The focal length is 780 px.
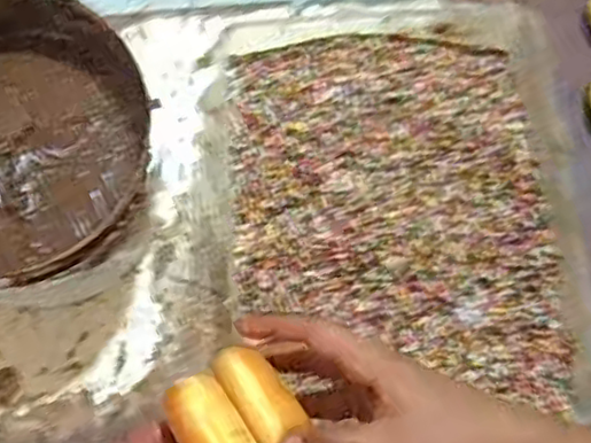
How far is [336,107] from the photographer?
0.695m

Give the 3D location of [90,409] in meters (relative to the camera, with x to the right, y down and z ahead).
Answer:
(-0.171, 0.156, 0.633)

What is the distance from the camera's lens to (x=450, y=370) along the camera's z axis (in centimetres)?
63.9

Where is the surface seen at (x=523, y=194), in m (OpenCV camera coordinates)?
(0.197, -0.023, 0.690)

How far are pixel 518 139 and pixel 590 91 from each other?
8.6cm

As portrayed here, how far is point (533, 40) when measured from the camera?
2.374 feet

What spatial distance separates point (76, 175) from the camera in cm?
56.8

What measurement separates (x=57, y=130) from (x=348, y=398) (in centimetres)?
29.8

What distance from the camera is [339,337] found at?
44.0 cm

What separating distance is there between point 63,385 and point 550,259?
423 millimetres

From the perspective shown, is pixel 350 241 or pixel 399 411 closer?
pixel 399 411

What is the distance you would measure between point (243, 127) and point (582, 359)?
1.113 feet

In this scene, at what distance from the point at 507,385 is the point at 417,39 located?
1.018 ft

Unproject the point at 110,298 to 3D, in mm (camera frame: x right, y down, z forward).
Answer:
(-159, 67, 657)

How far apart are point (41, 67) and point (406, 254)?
1.087 feet

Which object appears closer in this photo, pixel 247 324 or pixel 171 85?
pixel 247 324

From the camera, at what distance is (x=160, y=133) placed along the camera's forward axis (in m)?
0.729

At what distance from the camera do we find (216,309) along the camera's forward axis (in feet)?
2.166

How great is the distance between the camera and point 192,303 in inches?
26.07

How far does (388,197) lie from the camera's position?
2.247ft

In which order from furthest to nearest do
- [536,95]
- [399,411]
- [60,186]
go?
[536,95]
[60,186]
[399,411]

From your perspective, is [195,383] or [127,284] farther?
[127,284]

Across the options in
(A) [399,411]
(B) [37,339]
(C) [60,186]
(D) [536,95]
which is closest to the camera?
(A) [399,411]
